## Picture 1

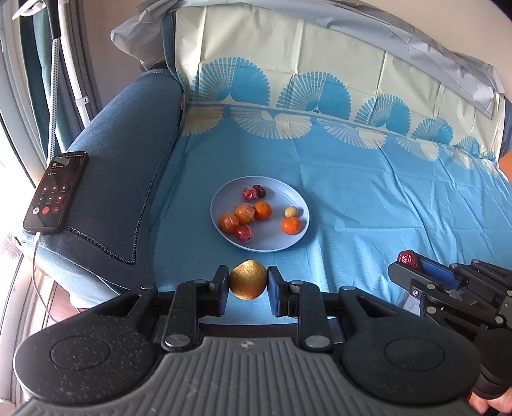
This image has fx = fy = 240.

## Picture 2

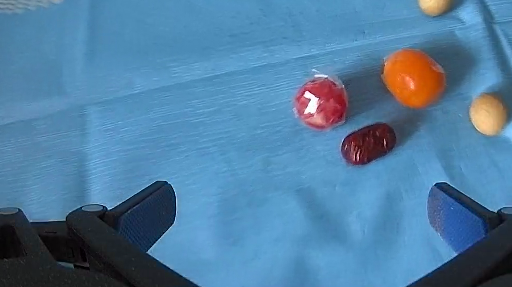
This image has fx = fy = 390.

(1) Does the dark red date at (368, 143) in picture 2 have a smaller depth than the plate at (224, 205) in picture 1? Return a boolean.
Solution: True
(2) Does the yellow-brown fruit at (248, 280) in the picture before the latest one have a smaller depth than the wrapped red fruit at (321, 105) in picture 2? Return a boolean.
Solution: True
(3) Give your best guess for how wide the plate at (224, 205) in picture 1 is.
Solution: Around 195 mm.
